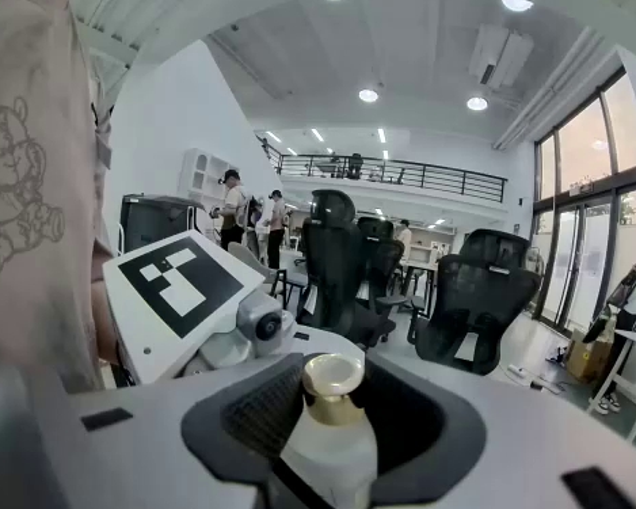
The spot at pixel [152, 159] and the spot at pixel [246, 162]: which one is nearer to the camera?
The spot at pixel [152, 159]
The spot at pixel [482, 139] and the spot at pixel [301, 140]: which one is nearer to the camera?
The spot at pixel [482, 139]
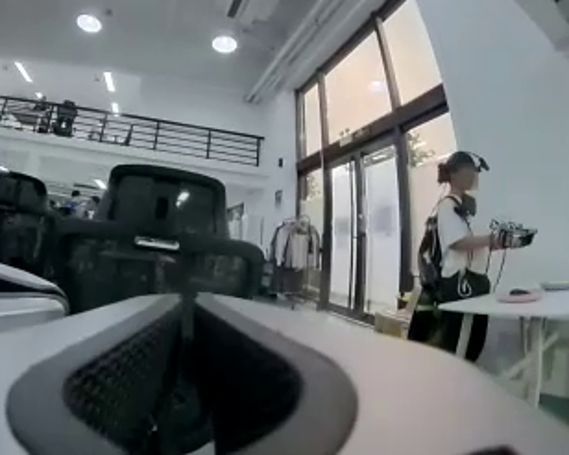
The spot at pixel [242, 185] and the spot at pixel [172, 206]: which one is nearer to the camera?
The spot at pixel [172, 206]
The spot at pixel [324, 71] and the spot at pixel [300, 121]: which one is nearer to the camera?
The spot at pixel [324, 71]
